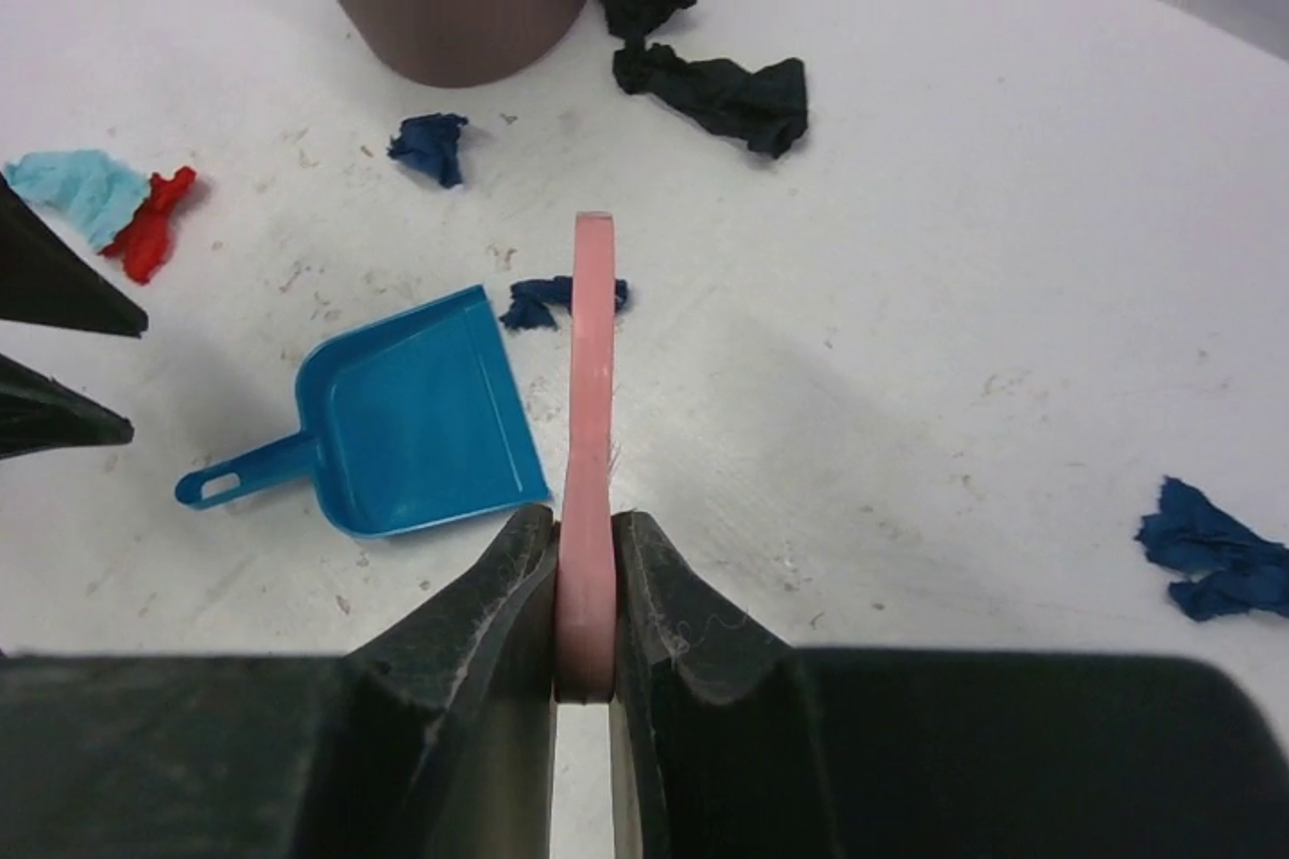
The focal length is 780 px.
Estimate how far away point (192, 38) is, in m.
0.542
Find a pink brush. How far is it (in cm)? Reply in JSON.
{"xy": [586, 546], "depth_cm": 11.6}
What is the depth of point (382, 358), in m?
0.437
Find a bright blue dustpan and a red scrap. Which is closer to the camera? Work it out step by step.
Bright blue dustpan: pixel (412, 448), depth ~ 41.8 cm
Red scrap: pixel (144, 240), depth ~ 48.4 cm
Depths: 41.8 < 48.4
Answer: bright blue dustpan
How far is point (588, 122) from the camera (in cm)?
46.4
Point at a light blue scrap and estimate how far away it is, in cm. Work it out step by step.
Position in the image: (81, 183)
Opposite edges: (57, 209), (97, 151)
Apparent span = sqrt((97 - 57)**2 + (209 - 151)**2) = 70 px
Real span ~ 4.6 cm
Distance from the camera = focal length * real span / apparent span = 780 * 4.6 / 70 = 51.3 cm
